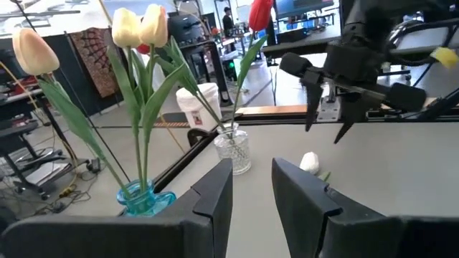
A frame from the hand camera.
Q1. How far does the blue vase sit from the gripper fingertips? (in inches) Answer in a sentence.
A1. The gap between the jaw tips and the blue vase is about 9 inches.

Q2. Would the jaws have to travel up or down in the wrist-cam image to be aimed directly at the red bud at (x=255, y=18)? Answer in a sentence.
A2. From the wrist cam's viewpoint, getting the tool on the red bud at (x=255, y=18) means going up.

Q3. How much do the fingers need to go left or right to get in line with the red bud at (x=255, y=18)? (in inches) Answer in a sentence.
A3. Measured left/right from the fingertips, the red bud at (x=255, y=18) sits 1 inch right.

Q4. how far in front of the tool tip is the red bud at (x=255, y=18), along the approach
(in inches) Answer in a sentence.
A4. In the gripper's forward direction, the gap from the tips to the red bud at (x=255, y=18) measures 10 inches.

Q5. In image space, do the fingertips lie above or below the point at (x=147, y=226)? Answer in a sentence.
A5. In the picture, the fingertips are above the point at (x=147, y=226).

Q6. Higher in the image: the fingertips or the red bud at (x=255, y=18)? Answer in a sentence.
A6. In the image, the red bud at (x=255, y=18) appears higher than the fingertips.

